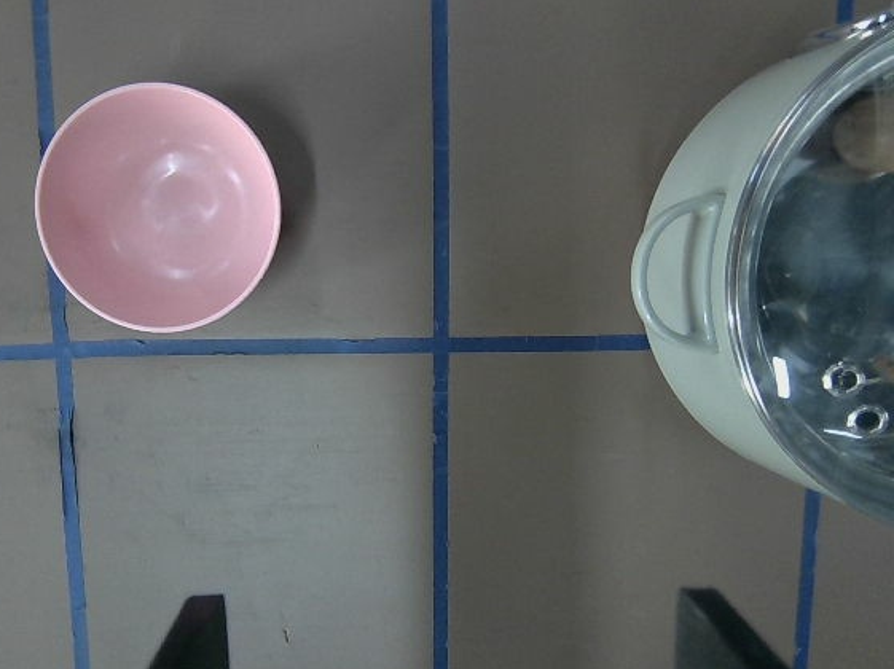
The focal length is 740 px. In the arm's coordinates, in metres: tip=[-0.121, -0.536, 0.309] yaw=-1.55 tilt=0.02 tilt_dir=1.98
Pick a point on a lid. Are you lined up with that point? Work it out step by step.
Lid: pixel (810, 262)
Where the gripper would land: (417, 380)
Offset right in the picture ≈ 0.223 m
Offset up in the picture ≈ 0.072 m
Picture right, in the arm's axes = (cos(yaw), sin(yaw)) = (cos(-1.55), sin(-1.55)) = (0.021, -1.000)
Picture up, in the arm's axes = (-sin(yaw), cos(yaw)) = (1.000, 0.021)
Move = offset right × picture right + offset up × picture up = 0.223 × (0.021, -1.000) + 0.072 × (1.000, 0.021) = (0.077, -0.221) m
Target = tip + move = (-0.121, -0.536) + (0.077, -0.221) = (-0.044, -0.757) m
Distance to move = √(0.077² + (-0.221)²) = 0.234 m
Lined up (within 0.02 m)? 0.234 ≥ 0.02, so no
